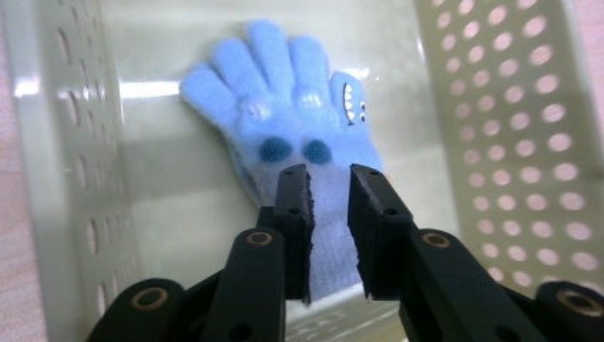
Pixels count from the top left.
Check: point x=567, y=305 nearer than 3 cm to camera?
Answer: nope
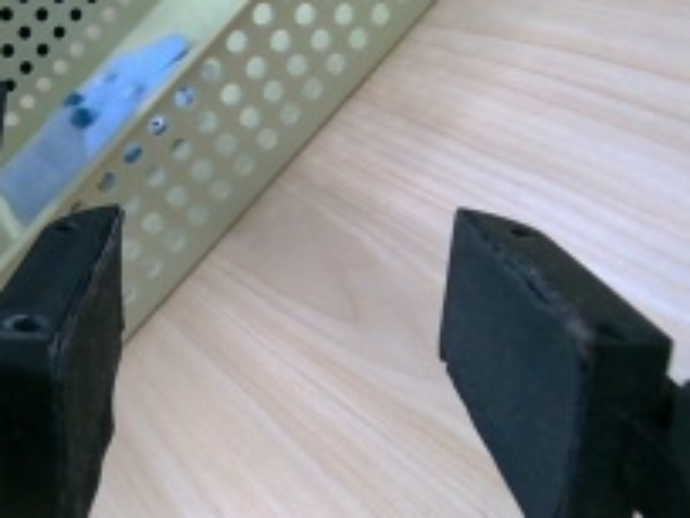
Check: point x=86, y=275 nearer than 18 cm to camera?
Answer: yep
